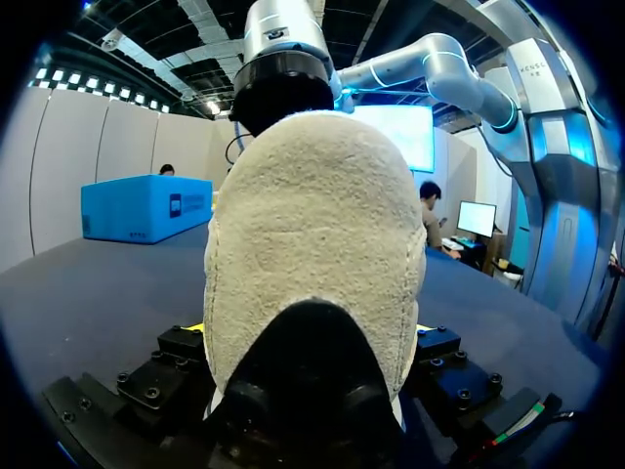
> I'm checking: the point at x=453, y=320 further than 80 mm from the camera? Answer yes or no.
Yes.
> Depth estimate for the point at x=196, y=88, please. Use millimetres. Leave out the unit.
3109
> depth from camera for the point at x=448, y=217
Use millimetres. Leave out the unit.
2161
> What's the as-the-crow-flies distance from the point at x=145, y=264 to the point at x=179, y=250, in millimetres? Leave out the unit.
82
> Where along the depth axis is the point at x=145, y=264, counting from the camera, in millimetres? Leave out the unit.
231
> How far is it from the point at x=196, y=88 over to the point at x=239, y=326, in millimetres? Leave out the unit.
5165
